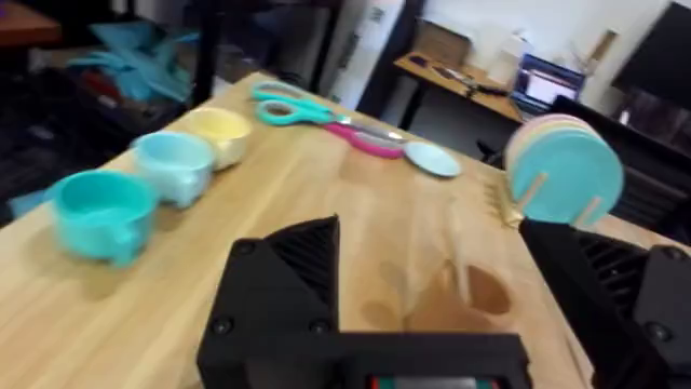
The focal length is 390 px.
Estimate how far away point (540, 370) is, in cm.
30.1
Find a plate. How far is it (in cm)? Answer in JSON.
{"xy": [425, 155], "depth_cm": 54.0}
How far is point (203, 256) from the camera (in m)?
0.283
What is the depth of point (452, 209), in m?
0.457
